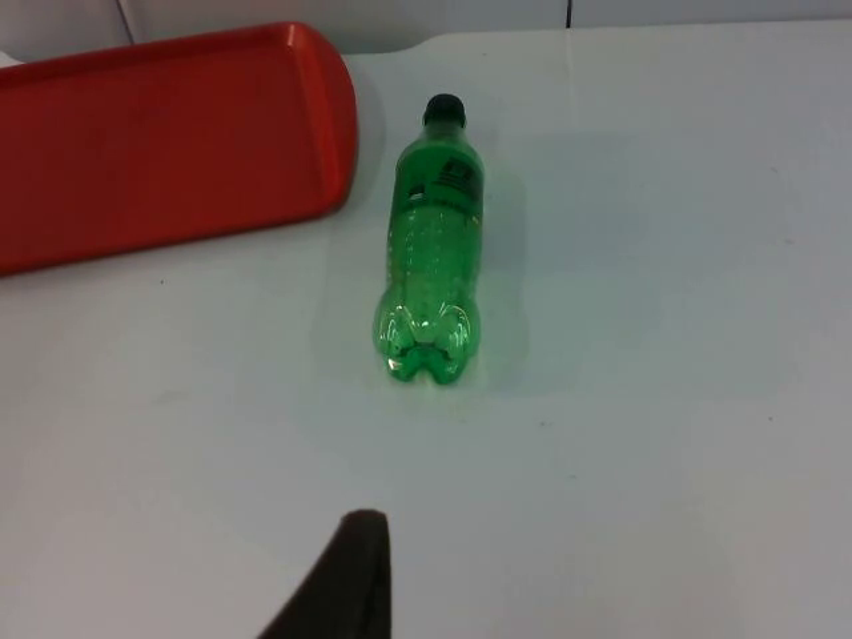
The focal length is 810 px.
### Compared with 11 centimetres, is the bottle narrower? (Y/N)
Y

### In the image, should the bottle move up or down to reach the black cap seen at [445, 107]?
up

